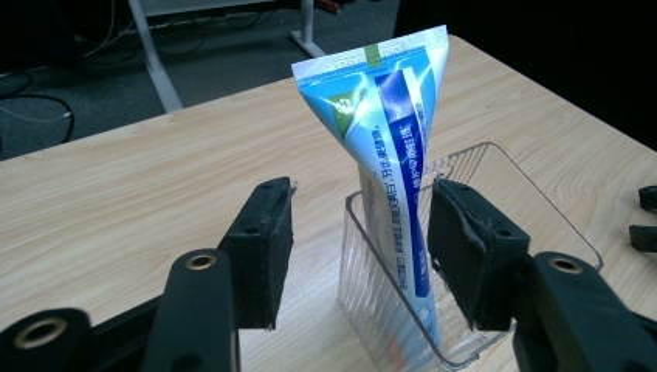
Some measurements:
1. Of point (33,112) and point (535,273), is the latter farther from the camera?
No
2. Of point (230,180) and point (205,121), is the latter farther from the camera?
Yes
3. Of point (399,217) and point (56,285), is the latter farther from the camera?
Yes
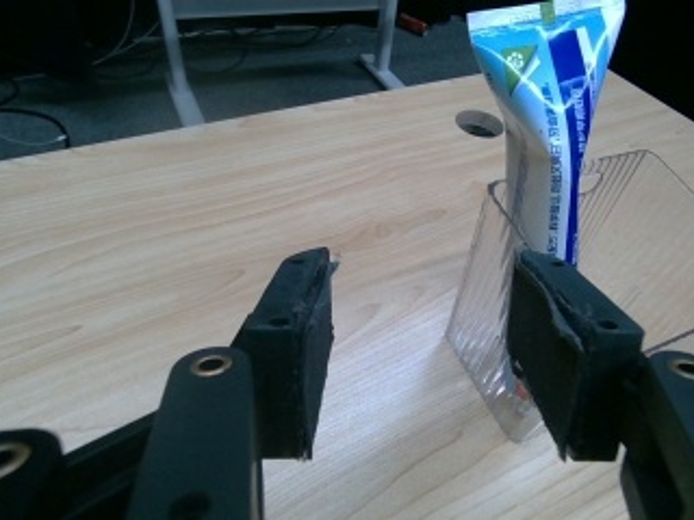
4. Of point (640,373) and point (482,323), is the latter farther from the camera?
Yes
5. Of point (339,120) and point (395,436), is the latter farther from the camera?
No
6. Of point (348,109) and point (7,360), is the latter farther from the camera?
No
